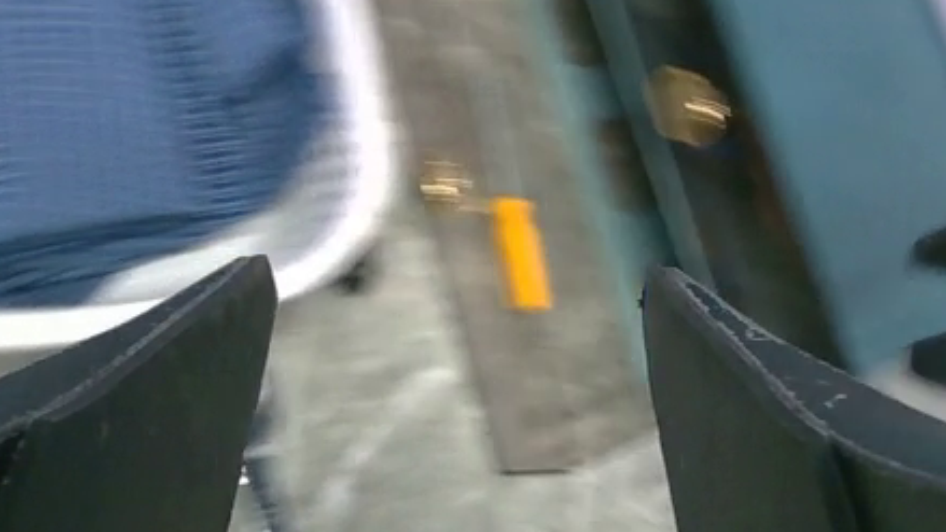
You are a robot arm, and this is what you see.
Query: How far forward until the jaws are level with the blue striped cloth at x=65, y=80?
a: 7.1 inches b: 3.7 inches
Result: a
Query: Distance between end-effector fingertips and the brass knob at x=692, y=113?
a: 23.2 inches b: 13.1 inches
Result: b
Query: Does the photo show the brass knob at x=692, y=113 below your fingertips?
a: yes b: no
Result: b
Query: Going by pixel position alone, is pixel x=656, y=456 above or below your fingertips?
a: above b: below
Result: b
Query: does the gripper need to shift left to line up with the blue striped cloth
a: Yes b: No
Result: a
